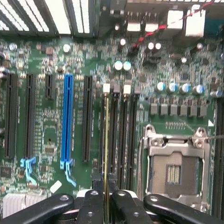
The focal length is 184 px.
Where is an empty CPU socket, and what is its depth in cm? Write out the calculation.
Position in the image: (173, 170)
Endpoints: (142, 165), (208, 168)
Span in pixels = sqrt((208 - 142)**2 + (168 - 165)**2) = 66 px
Actual span ~ 7.3 cm
Distance = focal length * actual span / span in pixels = 184 * 7.3 / 66 = 20.4 cm
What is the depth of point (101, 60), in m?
0.199
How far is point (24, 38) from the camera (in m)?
0.200
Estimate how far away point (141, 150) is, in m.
0.198
